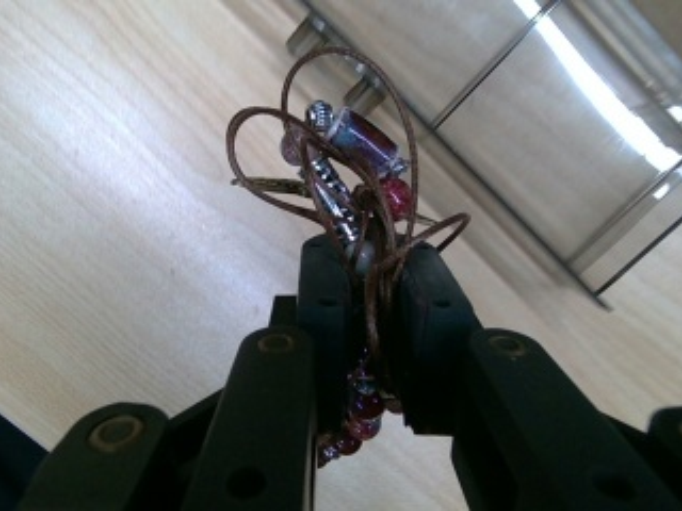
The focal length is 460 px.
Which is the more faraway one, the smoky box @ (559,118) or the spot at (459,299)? the smoky box @ (559,118)
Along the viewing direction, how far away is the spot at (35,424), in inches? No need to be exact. 7 inches
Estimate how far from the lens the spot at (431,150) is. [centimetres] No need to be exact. 17 centimetres
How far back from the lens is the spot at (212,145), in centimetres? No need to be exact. 17 centimetres
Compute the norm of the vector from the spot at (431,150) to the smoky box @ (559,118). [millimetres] 46 millimetres
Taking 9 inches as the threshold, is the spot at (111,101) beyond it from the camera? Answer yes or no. no
